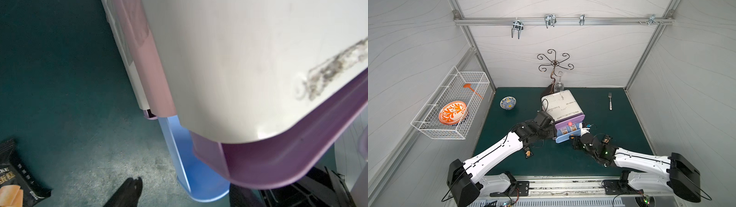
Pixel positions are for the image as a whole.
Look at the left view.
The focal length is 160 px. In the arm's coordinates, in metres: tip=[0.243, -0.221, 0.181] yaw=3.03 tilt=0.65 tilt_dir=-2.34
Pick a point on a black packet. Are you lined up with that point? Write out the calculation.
Black packet: pixel (5, 186)
Going straight down, the gripper lands at: (140, 138)
Gap right in the image ≈ -0.153 m
Gap up in the image ≈ -0.038 m
Image right, in the arm's axes = (cos(yaw), sin(yaw)) = (cos(3.03), sin(3.03)) = (-0.994, 0.111)
Image up, in the arm's axes = (-sin(yaw), cos(yaw)) = (-0.111, -0.994)
Move = gap right × image right + gap up × image up = -0.153 × (-0.994, 0.111) + (-0.038) × (-0.111, -0.994) = (0.156, 0.021) m
New position = tip + move = (0.243, -0.221) + (0.156, 0.021) = (0.399, -0.200) m
Distance to move = √(0.156² + 0.021²) = 0.157 m
Lined up (within 0.02 m)? 0.157 ≥ 0.02, so no
